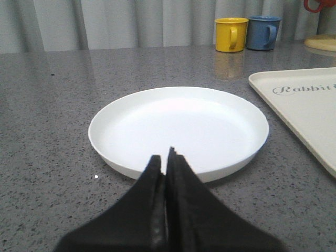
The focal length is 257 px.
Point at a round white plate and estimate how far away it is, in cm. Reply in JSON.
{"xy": [178, 131], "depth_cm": 28.6}
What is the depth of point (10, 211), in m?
0.192
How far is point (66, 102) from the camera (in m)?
0.377
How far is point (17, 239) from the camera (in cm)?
17.0
